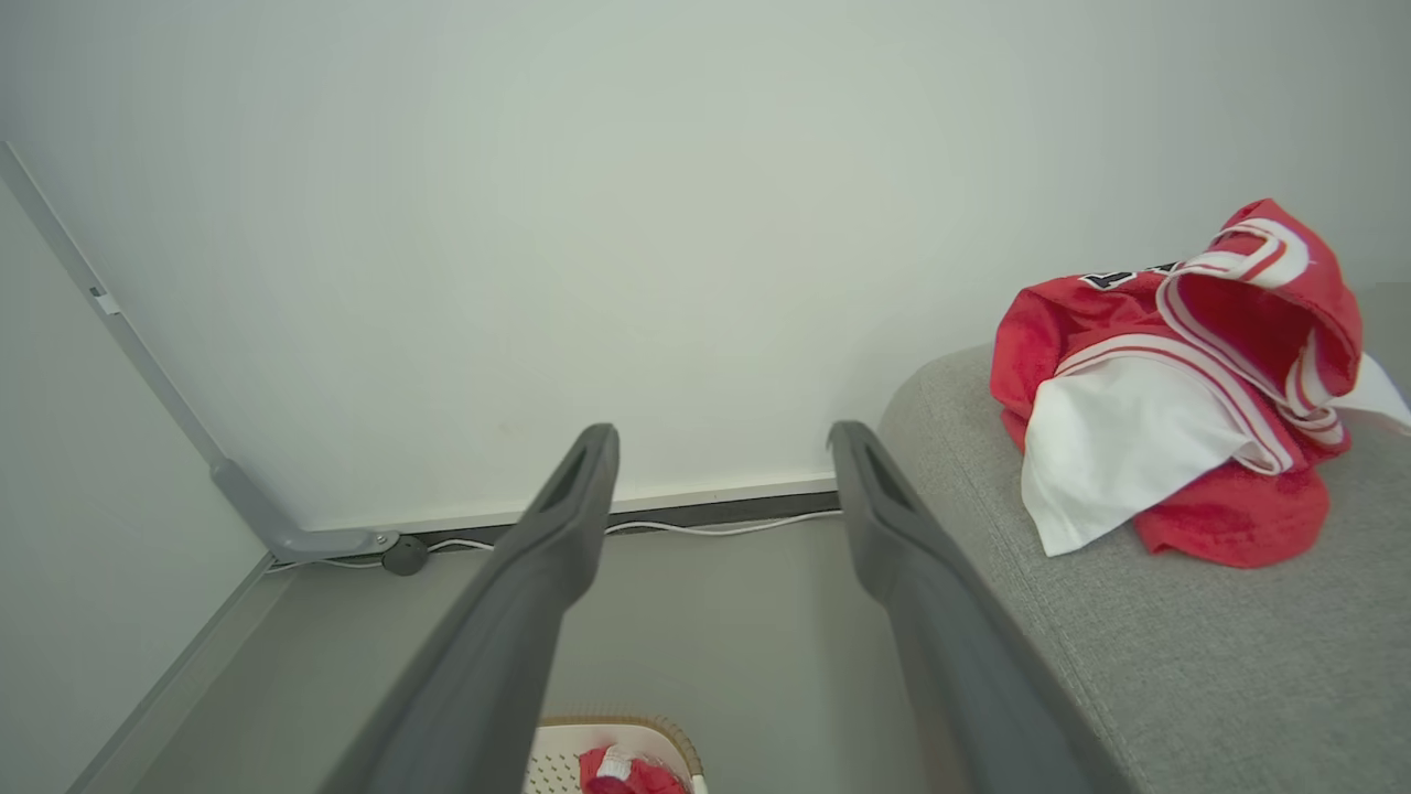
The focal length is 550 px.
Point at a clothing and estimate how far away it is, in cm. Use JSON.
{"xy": [1177, 439], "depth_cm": 23.3}
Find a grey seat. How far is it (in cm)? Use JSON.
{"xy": [1231, 668], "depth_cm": 19.6}
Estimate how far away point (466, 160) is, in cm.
52.2
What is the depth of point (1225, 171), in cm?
50.5
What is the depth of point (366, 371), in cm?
64.8
